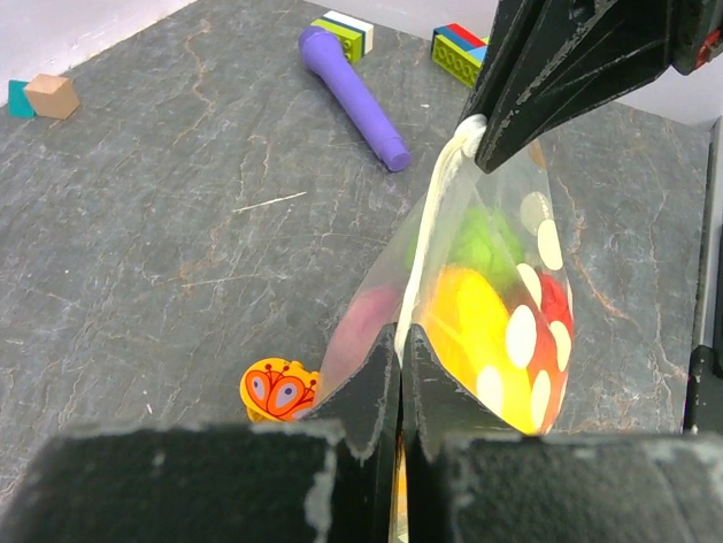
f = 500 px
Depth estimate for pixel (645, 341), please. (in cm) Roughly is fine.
39

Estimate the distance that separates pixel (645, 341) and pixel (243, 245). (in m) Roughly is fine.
0.35

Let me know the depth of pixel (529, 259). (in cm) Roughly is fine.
26

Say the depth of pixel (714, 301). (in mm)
412

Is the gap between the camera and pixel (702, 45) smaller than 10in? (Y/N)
Y.

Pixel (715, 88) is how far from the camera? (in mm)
578

